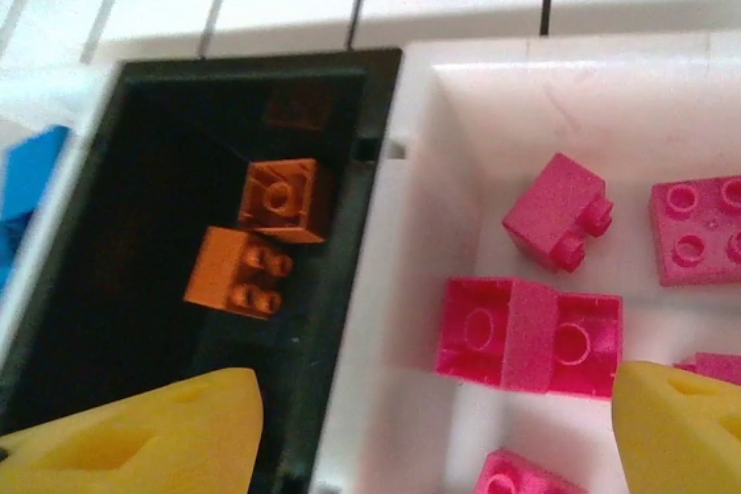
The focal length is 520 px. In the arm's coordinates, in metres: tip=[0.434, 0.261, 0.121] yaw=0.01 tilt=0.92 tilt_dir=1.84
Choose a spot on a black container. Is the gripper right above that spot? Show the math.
Black container: at (110, 333)
Spot straight below the gripper: (526, 411)
Gap right in the picture ≈ -0.143 m
Gap up in the picture ≈ 0.027 m
Picture right, in the arm's axes = (cos(yaw), sin(yaw)) = (cos(0.01), sin(0.01)) = (1.000, 0.010)
Picture up, in the arm's axes = (-sin(yaw), cos(yaw)) = (-0.010, 1.000)
Move = gap right × picture right + gap up × picture up = -0.143 × (1.000, 0.010) + 0.027 × (-0.010, 1.000) = (-0.143, 0.026) m
Target = tip + move = (0.434, 0.261) + (-0.143, 0.026) = (0.291, 0.287) m
Distance to move = √((-0.143)² + 0.026²) = 0.145 m
Lined up (within 0.02 m)? 0.145 ≥ 0.02, so no
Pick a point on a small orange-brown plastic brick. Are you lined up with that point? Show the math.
Small orange-brown plastic brick: at (239, 269)
Spot straight below the gripper: (526, 411)
Gap right in the picture ≈ -0.103 m
Gap up in the picture ≈ 0.053 m
Picture right, in the arm's axes = (cos(yaw), sin(yaw)) = (cos(0.01), sin(0.01)) = (1.000, 0.010)
Picture up, in the arm's axes = (-sin(yaw), cos(yaw)) = (-0.010, 1.000)
Move = gap right × picture right + gap up × picture up = -0.103 × (1.000, 0.010) + 0.053 × (-0.010, 1.000) = (-0.104, 0.052) m
Target = tip + move = (0.434, 0.261) + (-0.104, 0.052) = (0.330, 0.313) m
Distance to move = √((-0.104)² + 0.052²) = 0.116 m
Lined up (within 0.02 m)? 0.116 ≥ 0.02, so no
